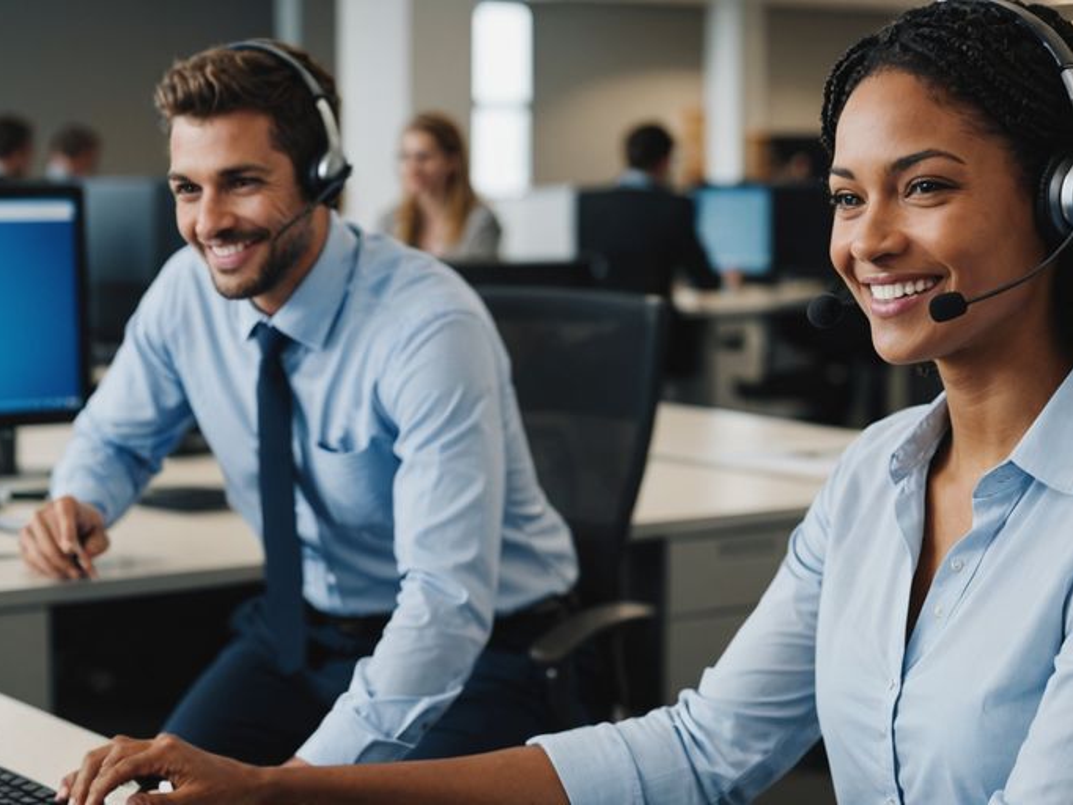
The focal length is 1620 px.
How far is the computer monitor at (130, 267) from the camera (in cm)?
315.8
